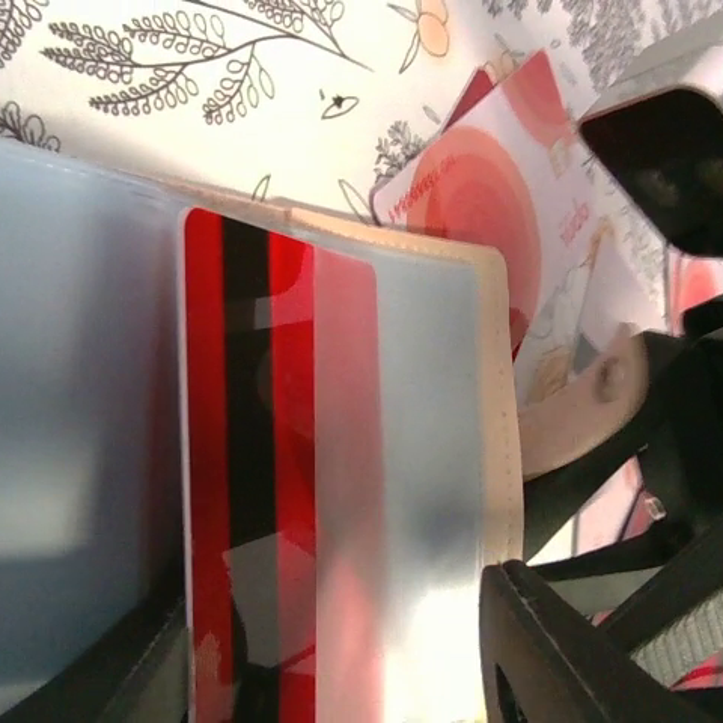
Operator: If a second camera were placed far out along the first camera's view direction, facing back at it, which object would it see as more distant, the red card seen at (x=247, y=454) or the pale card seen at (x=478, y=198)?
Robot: the red card
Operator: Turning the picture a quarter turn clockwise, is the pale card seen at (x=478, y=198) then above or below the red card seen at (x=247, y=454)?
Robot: below
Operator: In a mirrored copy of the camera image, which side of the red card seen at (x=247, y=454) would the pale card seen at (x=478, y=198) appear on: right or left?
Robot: left
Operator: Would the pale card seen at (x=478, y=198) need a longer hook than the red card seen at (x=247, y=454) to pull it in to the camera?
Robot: yes
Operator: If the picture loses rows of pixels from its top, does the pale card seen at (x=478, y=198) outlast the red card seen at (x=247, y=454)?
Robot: no
